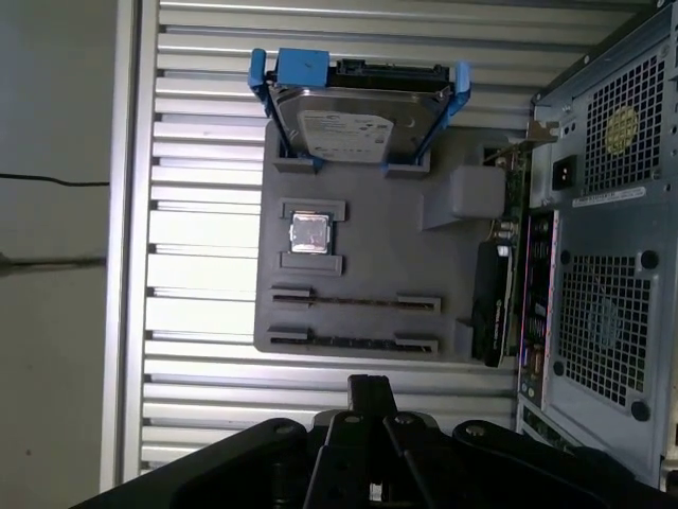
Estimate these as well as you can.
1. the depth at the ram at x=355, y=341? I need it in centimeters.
36.6 centimeters
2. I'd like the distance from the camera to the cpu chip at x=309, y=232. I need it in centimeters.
35.6 centimeters
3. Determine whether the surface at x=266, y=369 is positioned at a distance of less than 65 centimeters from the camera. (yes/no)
yes
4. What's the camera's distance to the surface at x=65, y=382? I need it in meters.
1.167 meters
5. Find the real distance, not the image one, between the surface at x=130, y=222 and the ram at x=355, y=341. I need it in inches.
9.0 inches
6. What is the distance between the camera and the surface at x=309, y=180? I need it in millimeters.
367 millimeters
